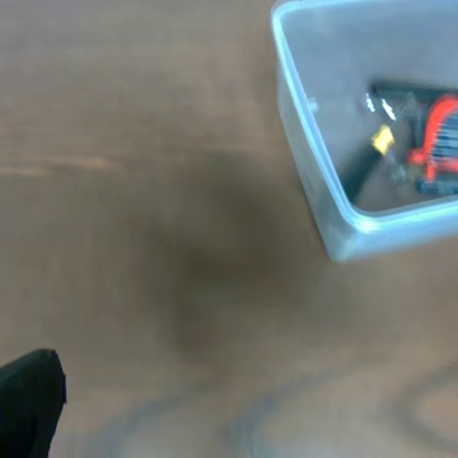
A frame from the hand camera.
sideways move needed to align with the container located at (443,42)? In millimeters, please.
right: 182
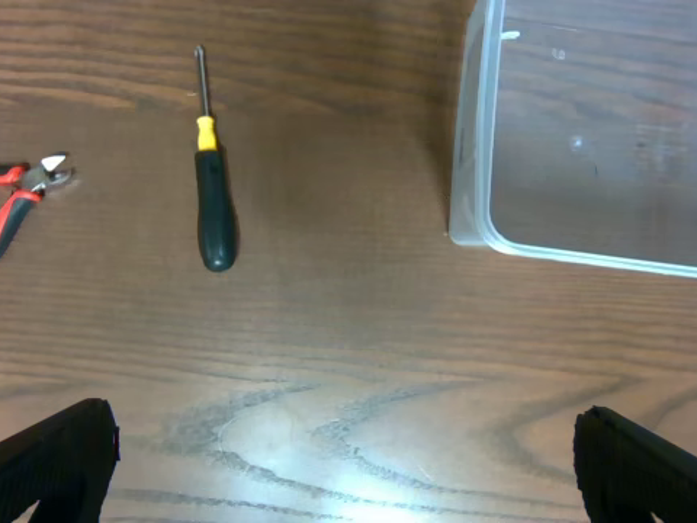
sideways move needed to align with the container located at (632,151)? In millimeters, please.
right: 202
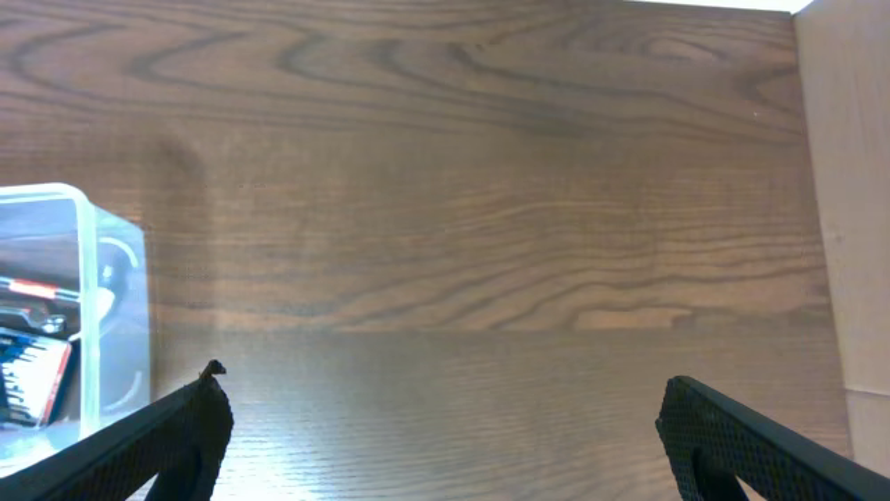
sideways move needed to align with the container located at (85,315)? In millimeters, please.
left: 234
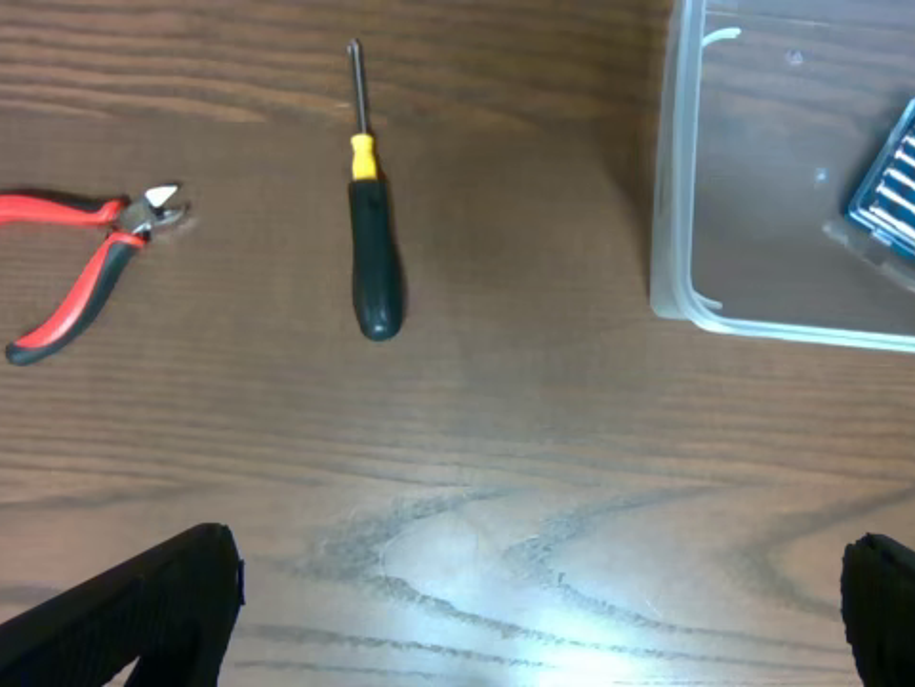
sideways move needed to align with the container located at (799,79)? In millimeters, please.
right: 134
